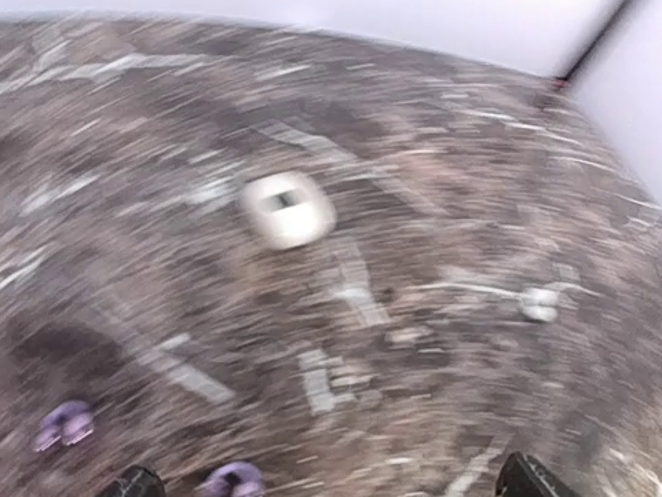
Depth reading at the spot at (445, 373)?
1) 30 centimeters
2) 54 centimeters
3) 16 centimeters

1)

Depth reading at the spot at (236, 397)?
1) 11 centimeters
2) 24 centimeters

2)

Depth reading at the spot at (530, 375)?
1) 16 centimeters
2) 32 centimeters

2)

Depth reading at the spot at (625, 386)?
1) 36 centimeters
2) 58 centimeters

1)

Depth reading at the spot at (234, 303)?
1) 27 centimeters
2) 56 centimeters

1)

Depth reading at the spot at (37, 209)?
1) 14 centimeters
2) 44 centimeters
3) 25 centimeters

3)

